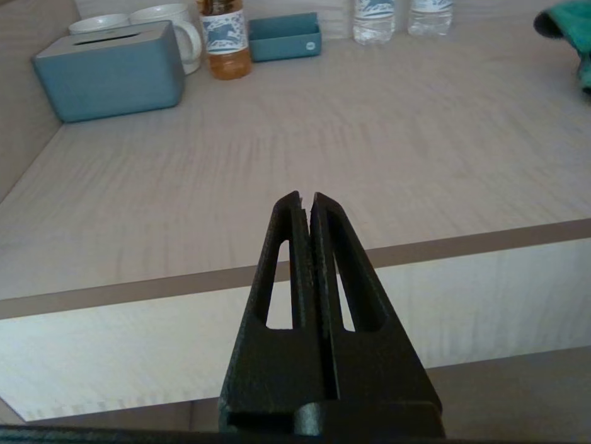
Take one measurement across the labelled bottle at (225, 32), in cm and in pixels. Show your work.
Real size: about 6.1 cm
Endpoints: (203, 36), (246, 29)
Size in the image = sqrt((246 - 203)^2 + (36 - 29)^2) = 44 px
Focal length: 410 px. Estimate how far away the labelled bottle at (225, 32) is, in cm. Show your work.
Distance from the camera = focal length * real size / size in the image = 410 * 6.1 / 44 = 56.8 cm
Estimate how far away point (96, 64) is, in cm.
49.1
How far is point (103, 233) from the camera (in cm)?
34.2
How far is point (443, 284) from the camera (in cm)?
29.4
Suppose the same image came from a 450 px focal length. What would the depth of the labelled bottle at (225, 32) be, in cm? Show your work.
Distance from the camera = focal length * real size / size in the image = 450 * 6.1 / 44 = 62.4 cm
